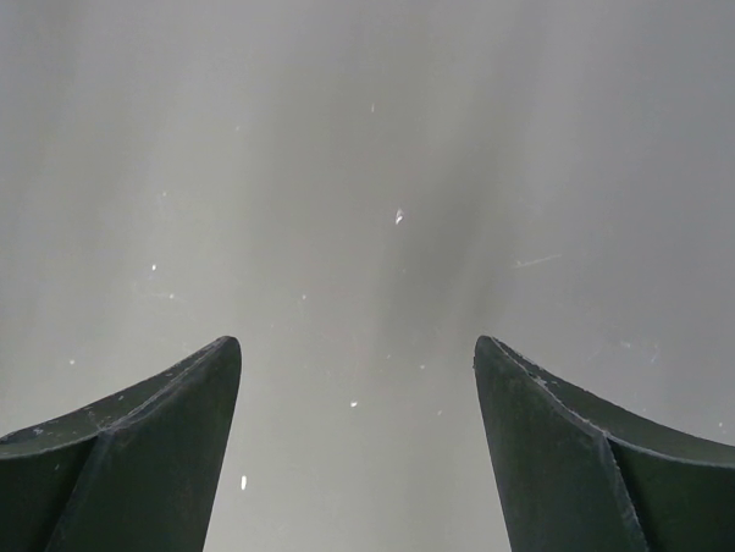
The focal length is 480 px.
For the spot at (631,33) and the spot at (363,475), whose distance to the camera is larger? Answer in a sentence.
Of the two, the spot at (631,33) and the spot at (363,475), the farther is the spot at (363,475).

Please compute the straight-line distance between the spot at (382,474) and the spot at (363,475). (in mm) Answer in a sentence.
The distance of the spot at (382,474) from the spot at (363,475) is about 11 millimetres.

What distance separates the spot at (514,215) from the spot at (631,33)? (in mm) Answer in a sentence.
The distance of the spot at (514,215) from the spot at (631,33) is about 97 millimetres.

